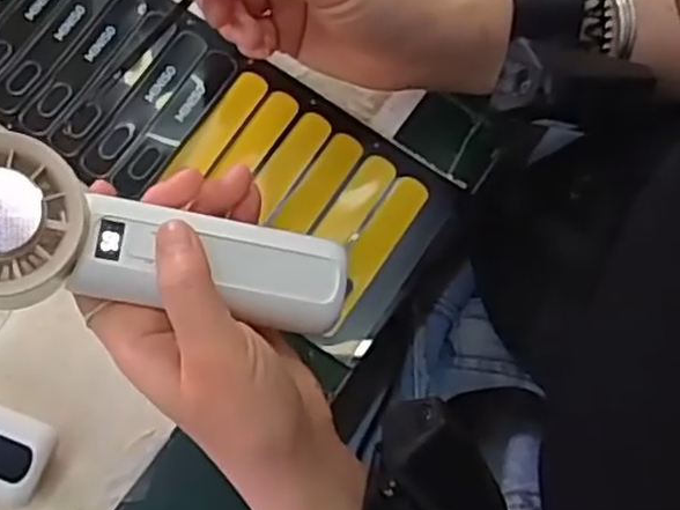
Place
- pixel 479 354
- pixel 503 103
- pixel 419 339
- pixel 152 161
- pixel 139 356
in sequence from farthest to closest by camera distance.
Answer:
pixel 419 339
pixel 479 354
pixel 152 161
pixel 503 103
pixel 139 356

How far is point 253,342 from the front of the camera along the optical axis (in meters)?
0.28

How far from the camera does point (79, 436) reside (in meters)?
0.36

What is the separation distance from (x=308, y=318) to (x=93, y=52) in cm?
20.2

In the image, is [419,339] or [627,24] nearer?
[627,24]

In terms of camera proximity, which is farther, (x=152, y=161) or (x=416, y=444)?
(x=152, y=161)

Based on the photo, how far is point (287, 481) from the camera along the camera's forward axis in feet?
0.93

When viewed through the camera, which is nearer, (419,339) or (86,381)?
(86,381)

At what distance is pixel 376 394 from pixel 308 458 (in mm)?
219

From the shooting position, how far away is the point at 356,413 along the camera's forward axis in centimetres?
50.4

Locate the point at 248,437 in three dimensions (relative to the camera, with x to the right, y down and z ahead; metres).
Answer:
(-0.032, 0.063, 0.273)

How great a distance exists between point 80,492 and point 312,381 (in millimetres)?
128

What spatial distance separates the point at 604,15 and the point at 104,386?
11.36 inches

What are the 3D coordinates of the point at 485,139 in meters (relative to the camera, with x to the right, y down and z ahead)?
(0.074, -0.060, 0.428)

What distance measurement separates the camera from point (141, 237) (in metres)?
0.28

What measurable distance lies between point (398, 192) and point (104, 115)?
0.506 ft

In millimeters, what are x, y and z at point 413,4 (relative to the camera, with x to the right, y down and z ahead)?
(30, -105, 342)

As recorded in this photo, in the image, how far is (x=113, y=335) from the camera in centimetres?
28.8

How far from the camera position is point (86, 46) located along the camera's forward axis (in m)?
0.41

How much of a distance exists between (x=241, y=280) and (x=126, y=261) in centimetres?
4.2

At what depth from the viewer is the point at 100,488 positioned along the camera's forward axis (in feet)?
1.17

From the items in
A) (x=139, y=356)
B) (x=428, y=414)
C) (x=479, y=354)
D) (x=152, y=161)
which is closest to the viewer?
(x=139, y=356)

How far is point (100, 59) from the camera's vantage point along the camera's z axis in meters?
0.40
